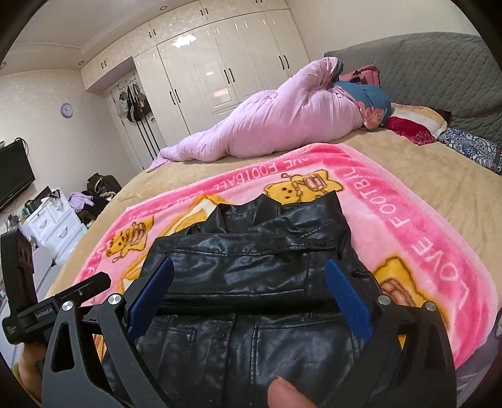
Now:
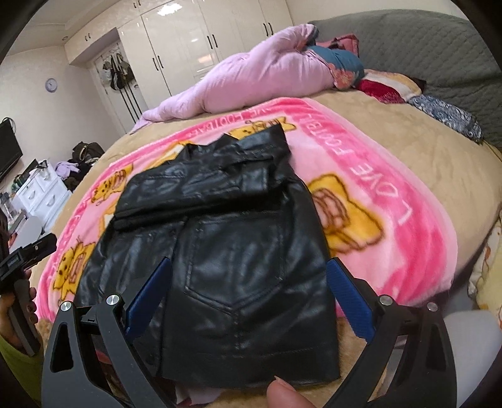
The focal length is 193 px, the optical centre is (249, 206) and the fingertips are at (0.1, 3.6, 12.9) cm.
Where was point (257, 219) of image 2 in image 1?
[326, 327]
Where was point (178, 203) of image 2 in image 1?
[223, 299]
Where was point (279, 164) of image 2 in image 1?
[343, 249]
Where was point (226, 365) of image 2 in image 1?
out of view
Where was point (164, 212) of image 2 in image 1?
[205, 304]
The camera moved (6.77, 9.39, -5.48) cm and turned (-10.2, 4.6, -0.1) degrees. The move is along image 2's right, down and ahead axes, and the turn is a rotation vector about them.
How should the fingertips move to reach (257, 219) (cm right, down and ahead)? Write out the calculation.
Match in image 1: (326, 327)
Lens distortion: too large to triangulate
Depth ≈ 27.5 cm
Right of the camera = (x - centre x) × depth / focal length = (257 - 249) × 27.5 / 193 = 1.1 cm
Down from the camera = (y - centre y) × depth / focal length = (219 - 206) × 27.5 / 193 = 1.9 cm
Offset = (right, down, depth) - fingertips = (1.1, 1.9, 27.5) - (0.1, 3.6, 12.9) = (1.0, -1.7, 14.6) cm
Between the fingers? no
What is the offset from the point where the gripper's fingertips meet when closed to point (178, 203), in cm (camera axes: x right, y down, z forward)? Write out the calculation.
Match in image 1: (223, 299)
Lens distortion: too large to triangulate
Depth ≈ 33.1 cm
Right of the camera ≈ -12.9 cm
Down from the camera ≈ -0.5 cm
Offset = (right, down, depth) - fingertips = (-12.9, -0.5, 33.1) - (0.1, 3.6, 12.9) = (-13.0, -4.1, 20.2) cm
Between the fingers? no
